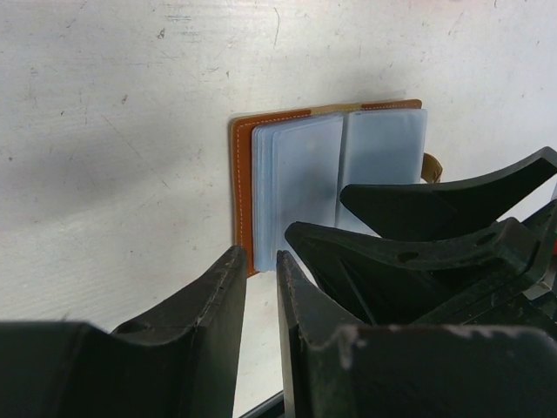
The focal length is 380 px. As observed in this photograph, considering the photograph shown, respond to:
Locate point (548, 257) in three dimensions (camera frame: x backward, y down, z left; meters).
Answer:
(-0.130, 0.017, -0.093)

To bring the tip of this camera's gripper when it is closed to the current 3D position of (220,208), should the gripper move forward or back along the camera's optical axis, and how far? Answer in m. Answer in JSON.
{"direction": "forward", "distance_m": 0.075}

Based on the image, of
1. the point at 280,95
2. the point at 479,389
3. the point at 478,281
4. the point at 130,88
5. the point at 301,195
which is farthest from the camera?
the point at 301,195

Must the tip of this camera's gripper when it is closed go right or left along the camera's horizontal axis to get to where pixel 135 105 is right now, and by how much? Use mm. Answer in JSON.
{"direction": "left", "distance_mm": 59}

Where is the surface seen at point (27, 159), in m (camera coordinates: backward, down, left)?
(-0.154, -0.021, 0.105)

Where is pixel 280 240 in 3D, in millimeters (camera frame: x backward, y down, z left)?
(-244, 21, -1)

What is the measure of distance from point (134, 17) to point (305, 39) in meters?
0.097

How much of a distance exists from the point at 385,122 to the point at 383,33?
5.9cm

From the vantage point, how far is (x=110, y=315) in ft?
0.670

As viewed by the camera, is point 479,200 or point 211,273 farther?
point 479,200

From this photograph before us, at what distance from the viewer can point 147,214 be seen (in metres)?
0.196

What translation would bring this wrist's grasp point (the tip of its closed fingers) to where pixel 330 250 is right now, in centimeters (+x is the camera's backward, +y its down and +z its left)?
(-4.6, 0.3, -3.4)

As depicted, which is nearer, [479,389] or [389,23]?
[479,389]

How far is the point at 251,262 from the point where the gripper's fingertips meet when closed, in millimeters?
105

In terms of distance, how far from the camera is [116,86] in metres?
0.166

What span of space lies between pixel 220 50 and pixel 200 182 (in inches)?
2.74

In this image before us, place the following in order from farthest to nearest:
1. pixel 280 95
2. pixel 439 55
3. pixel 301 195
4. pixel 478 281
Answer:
pixel 439 55 → pixel 301 195 → pixel 280 95 → pixel 478 281

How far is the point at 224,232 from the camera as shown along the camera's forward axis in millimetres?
232

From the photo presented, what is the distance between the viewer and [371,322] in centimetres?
18.8

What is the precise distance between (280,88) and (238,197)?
2.67 inches

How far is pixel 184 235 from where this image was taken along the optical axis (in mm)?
215

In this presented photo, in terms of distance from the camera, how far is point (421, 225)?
230 mm

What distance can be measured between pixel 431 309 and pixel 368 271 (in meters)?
0.032

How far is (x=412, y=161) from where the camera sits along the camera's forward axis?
0.285 metres

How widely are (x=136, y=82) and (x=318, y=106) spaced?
115mm

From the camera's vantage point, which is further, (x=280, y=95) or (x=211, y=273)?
(x=280, y=95)

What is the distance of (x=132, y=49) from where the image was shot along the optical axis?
0.539ft
